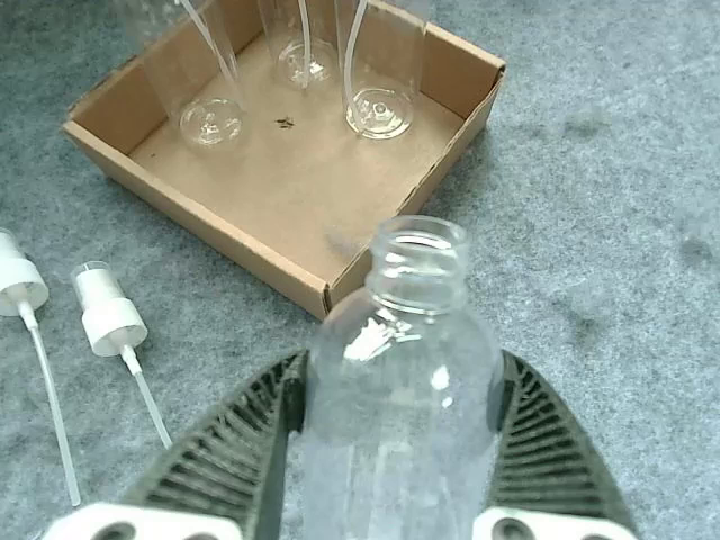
Pick the nearer of the point at (x=353, y=116) and the uncapped bottle seen at (x=404, y=304).
That's the uncapped bottle seen at (x=404, y=304).
I'd like the distance from the camera to the point at (x=236, y=455).
Around 0.088 metres.
Is it the point at (x=527, y=257) or the point at (x=37, y=74) that's farther from the camera?
the point at (x=37, y=74)
Which of these two is further from the camera: the point at (x=26, y=200), the point at (x=437, y=17)?
The point at (x=437, y=17), by depth.
What's the camera's distance to the point at (x=545, y=25)?
Close to 0.316 metres.
Could you tell me how far apart the uncapped bottle seen at (x=404, y=304) and the point at (x=353, y=116) really are?
Best guess: 0.189 metres.
Determine the distance from the point at (x=545, y=25) to the point at (x=37, y=74).
About 0.308 metres.
